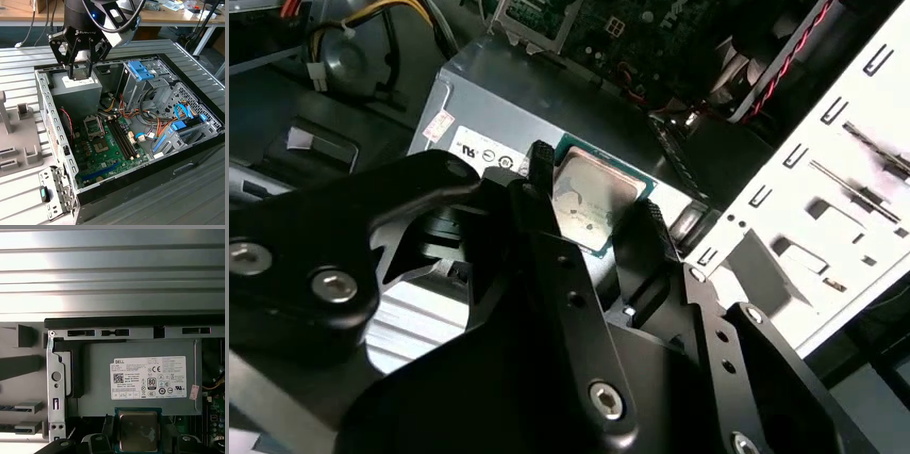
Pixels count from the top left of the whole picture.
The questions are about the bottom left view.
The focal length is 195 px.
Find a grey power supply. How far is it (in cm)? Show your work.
Location: (140, 376)
Edge pixels: (83, 378), (200, 376)
Apparent size = √((200 - 83)² + (378 - 376)²) = 117 px
Real size ≈ 12.0 cm
Depth = focal length × real size / apparent size = 195 × 12.0 / 117 = 20.0 cm
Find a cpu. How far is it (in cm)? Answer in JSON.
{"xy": [137, 431], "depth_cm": 15.0}
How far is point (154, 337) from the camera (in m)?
0.191
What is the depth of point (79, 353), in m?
0.194
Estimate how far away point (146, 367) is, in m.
0.200
